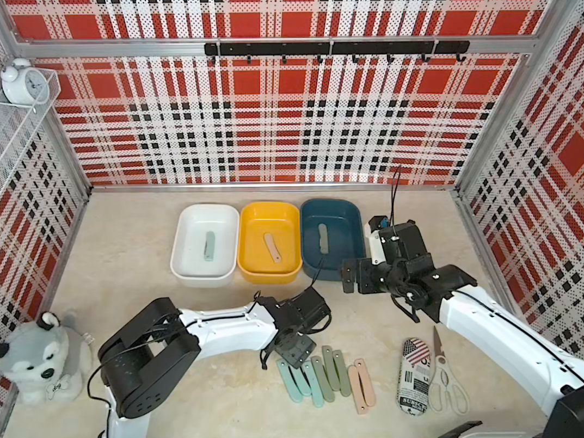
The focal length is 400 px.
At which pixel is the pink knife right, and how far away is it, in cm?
(364, 402), 82.6 cm
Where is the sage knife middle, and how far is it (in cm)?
(330, 369), 87.1 cm
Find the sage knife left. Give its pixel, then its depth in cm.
(320, 375), 86.2 cm
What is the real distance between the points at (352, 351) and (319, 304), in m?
0.260
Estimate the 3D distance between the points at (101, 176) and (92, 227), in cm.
18.6
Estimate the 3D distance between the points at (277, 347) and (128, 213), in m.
0.704
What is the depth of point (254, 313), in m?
0.628
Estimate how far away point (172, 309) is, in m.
0.524
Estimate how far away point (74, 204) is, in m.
1.240
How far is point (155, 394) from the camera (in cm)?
48.0
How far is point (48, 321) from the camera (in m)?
0.722
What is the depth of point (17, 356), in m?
0.693
